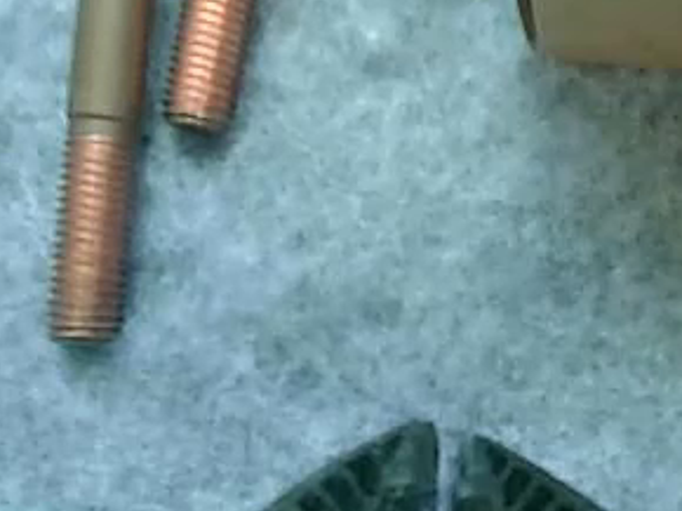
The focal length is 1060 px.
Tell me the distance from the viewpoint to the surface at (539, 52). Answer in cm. Approximately 14.0 cm
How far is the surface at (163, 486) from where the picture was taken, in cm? Approximately 14.7 cm
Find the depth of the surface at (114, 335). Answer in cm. Approximately 15.1 cm
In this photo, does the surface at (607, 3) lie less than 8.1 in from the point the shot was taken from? Yes
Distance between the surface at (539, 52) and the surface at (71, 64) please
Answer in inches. Approximately 2.5 in
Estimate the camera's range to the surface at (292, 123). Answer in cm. Approximately 15.0 cm
